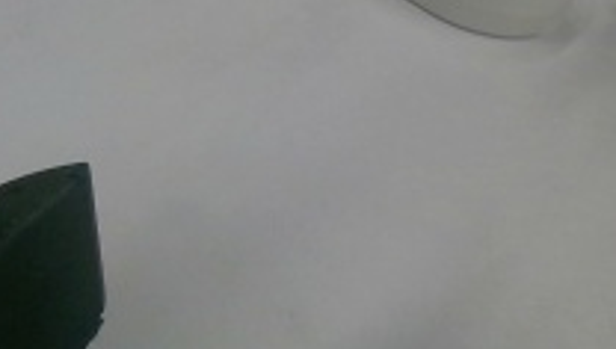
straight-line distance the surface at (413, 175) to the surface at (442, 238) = 2.8 centimeters
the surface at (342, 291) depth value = 20.1 centimeters
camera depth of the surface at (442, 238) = 22.0 centimeters
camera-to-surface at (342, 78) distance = 26.4 centimeters
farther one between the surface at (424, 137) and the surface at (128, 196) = the surface at (424, 137)
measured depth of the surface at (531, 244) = 22.4 centimeters
